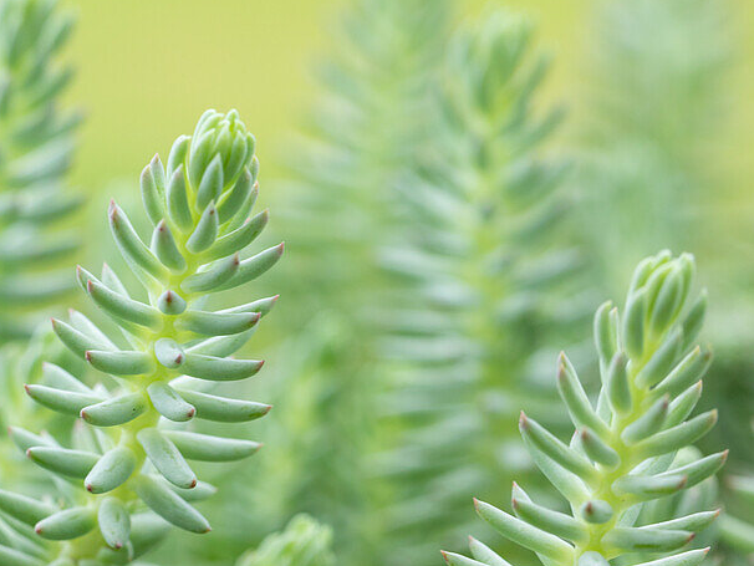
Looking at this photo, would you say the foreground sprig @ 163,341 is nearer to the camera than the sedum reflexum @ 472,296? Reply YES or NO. YES
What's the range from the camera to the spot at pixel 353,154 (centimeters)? 34.5
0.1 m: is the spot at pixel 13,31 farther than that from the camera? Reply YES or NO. YES
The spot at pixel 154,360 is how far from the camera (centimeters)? 21.2
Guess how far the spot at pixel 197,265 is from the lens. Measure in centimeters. 21.1
